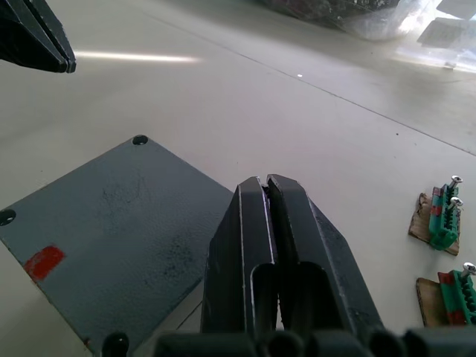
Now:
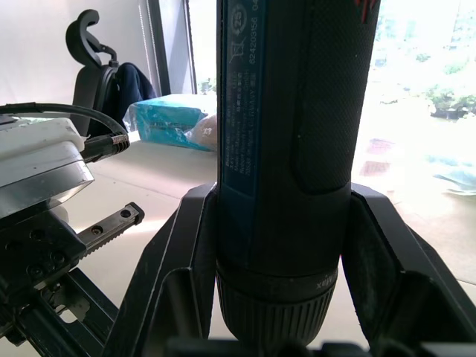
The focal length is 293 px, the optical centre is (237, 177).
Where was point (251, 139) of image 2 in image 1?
moved
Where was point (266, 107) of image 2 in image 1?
moved
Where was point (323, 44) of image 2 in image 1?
out of view
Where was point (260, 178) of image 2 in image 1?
moved
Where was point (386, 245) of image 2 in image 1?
on the gripper
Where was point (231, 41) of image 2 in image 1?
moved
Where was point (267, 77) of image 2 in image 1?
moved
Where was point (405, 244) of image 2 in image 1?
on the gripper
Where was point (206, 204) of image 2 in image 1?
on the gripper
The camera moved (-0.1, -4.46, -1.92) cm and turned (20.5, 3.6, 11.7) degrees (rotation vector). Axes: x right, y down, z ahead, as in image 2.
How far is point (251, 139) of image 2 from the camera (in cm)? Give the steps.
In image 1: it moved, so can't triangulate
Depth ≈ 6.5 cm
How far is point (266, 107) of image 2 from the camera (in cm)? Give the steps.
In image 1: it moved, so can't triangulate
Depth ≈ 6.1 cm
